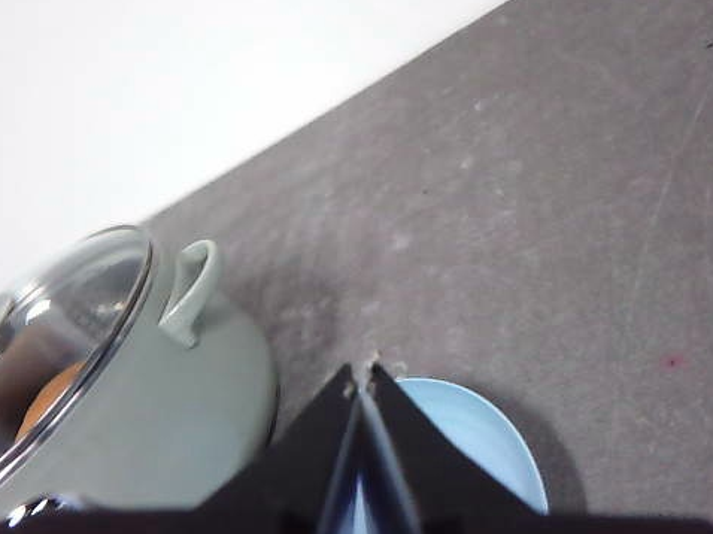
* **estimated depth of pixel (x=69, y=0):** 29 inches.
* **pixel (x=481, y=452)/pixel (x=281, y=500) closer to camera:** Pixel (x=281, y=500).
* **camera depth of pixel (x=176, y=455):** 15 inches.
* **camera depth of pixel (x=58, y=285):** 20 inches.
* **far object pixel (x=79, y=460) vs pixel (x=14, y=354):** Pixel (x=14, y=354).
* **dist pixel (x=281, y=500) to pixel (x=79, y=460):** 12 inches.
* **pixel (x=69, y=0)–pixel (x=58, y=285) distance:** 15 inches.
